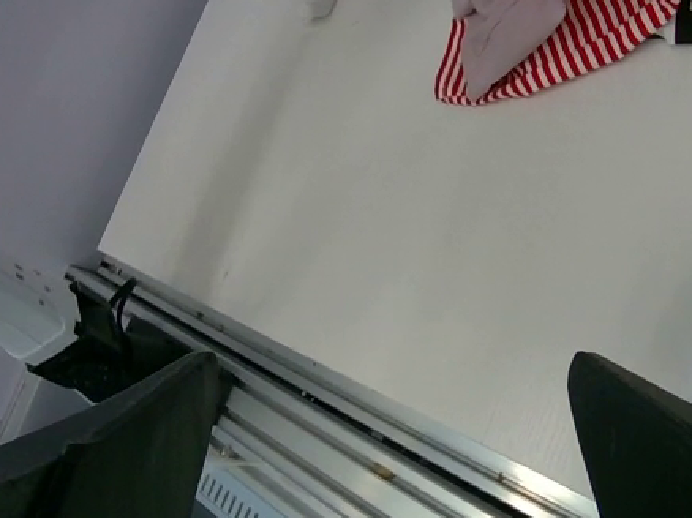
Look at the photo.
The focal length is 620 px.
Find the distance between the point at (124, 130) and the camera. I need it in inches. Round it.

36 inches.

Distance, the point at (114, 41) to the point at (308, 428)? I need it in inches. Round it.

24 inches.

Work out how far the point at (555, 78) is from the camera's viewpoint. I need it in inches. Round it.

19 inches.

